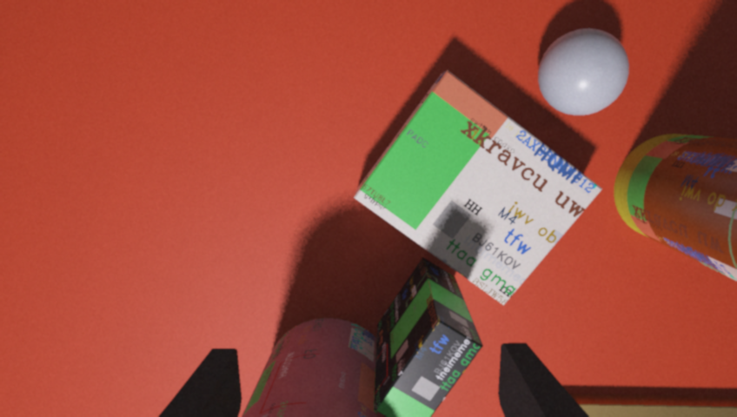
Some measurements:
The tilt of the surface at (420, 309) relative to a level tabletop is 90 deg.
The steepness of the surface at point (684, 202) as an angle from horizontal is 90 deg.
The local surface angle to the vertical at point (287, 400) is 0 deg.
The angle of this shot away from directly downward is 12 deg.
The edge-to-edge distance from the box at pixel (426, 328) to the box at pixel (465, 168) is 0.8 centimeters.
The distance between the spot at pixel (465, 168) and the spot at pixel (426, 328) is 8.1 centimeters.
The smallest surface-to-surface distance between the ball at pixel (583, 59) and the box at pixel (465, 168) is 1.8 centimeters.
